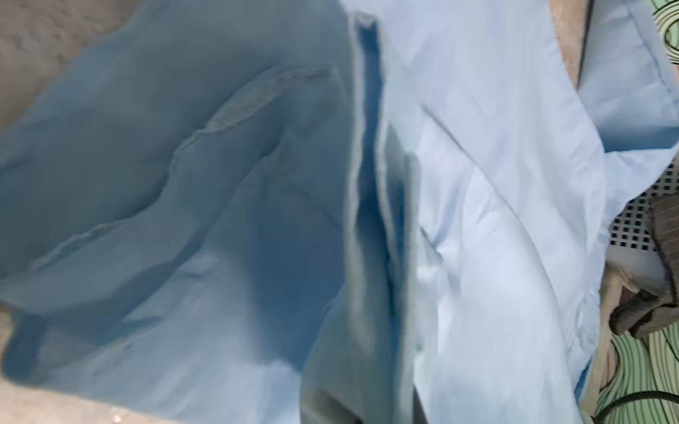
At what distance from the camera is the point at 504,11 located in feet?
0.73

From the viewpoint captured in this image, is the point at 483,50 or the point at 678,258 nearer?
the point at 483,50

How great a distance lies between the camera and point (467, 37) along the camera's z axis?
0.641 feet

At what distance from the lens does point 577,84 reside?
396 millimetres

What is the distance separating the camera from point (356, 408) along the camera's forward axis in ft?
0.28

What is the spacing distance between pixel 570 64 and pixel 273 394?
0.41 meters

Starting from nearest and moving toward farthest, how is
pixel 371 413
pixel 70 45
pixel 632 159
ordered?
pixel 371 413, pixel 70 45, pixel 632 159

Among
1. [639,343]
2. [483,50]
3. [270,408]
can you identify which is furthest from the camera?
[639,343]

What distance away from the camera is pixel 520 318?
267 millimetres

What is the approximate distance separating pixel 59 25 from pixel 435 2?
0.14 metres

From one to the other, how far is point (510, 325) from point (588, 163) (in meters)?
0.21

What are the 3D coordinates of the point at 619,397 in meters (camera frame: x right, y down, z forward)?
(0.558, 0.342, 0.746)

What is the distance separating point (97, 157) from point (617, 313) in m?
0.67

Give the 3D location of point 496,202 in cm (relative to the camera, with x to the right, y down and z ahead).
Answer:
(9.7, -0.5, 23.0)

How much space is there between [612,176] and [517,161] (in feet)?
0.77

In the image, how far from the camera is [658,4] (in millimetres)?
461

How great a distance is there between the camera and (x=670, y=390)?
699mm

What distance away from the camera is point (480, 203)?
22.1 centimetres

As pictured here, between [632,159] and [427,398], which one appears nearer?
[427,398]

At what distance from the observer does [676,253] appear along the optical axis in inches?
17.43

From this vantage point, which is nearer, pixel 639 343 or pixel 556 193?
pixel 556 193

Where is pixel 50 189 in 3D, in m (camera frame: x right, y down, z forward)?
(-0.075, -0.006, 0.112)
